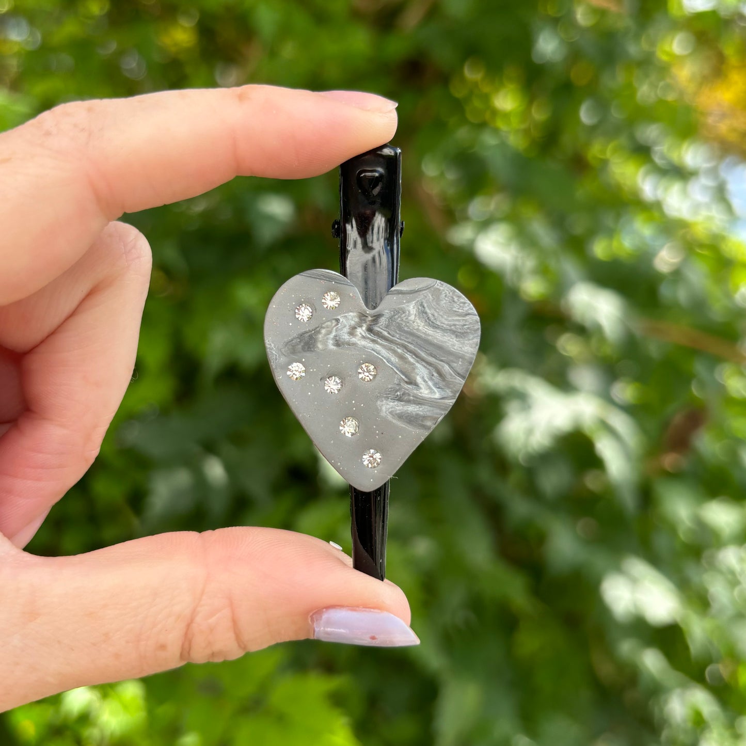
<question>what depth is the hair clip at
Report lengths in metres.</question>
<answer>0.141 meters</answer>
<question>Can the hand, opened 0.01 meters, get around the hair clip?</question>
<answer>No</answer>
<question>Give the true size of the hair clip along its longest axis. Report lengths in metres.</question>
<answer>0.057 meters</answer>
